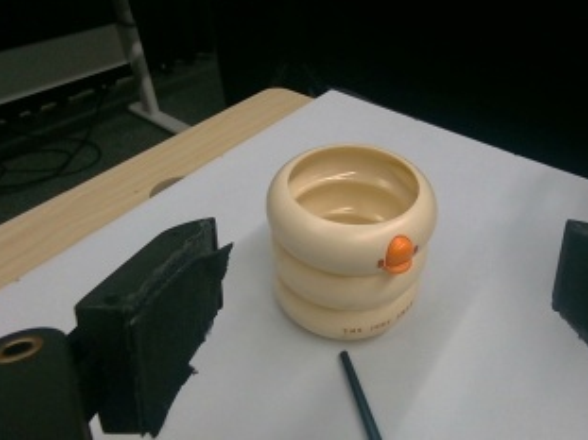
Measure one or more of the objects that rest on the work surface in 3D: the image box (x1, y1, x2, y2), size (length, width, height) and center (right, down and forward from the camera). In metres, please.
1. cream ceramic cup: [267, 144, 437, 340]; [0.095, 0.091, 0.099]; [0.033, 0.017, 0.267] m

